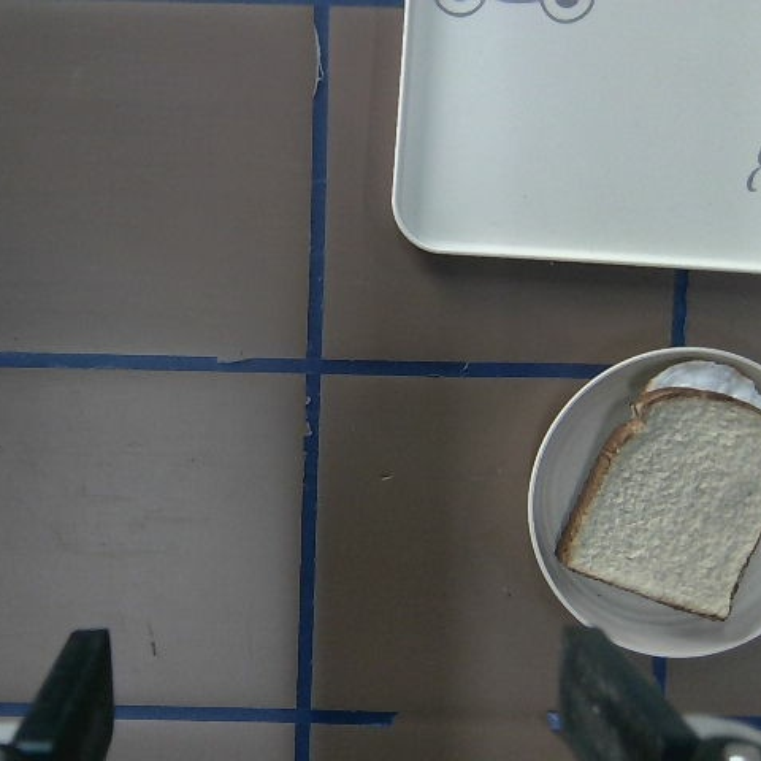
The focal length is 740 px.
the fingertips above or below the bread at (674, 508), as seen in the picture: below
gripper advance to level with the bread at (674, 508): 29 centimeters
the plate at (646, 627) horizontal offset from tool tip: 23 centimeters to the right
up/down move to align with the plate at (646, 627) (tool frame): 14 centimeters down
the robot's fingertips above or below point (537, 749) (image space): above
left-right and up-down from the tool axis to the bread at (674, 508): 24 centimeters to the right; 5 centimeters down
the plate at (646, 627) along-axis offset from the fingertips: 31 centimeters
